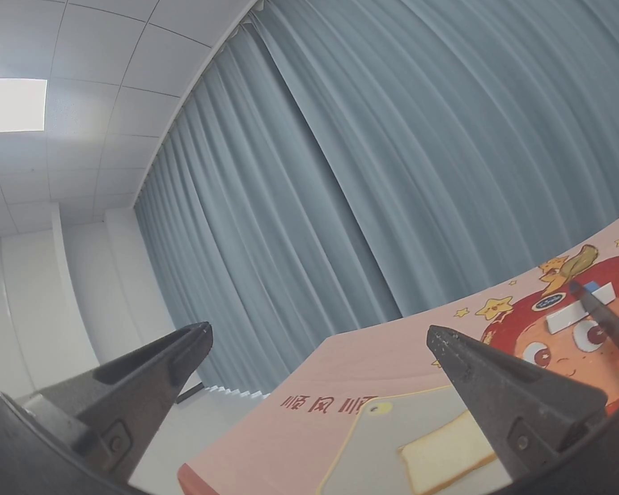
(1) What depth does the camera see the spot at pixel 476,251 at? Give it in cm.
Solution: 85.1cm
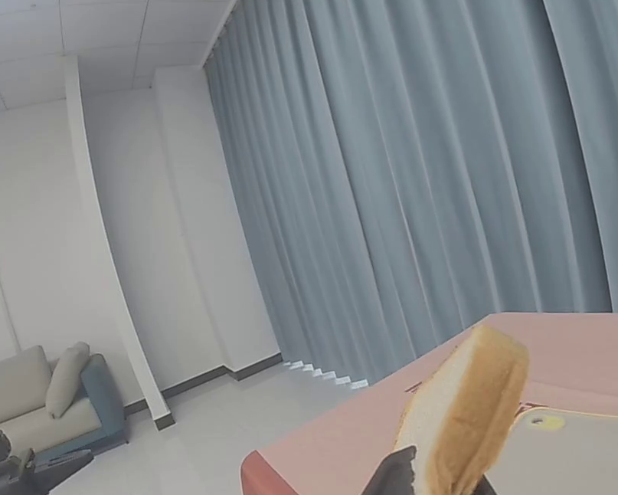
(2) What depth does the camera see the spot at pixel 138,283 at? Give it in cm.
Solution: 352.1cm
